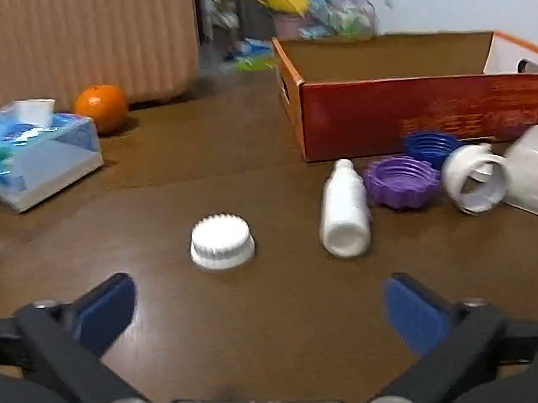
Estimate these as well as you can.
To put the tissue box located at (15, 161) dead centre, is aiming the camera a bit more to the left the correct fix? yes
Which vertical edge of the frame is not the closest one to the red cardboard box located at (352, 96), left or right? left
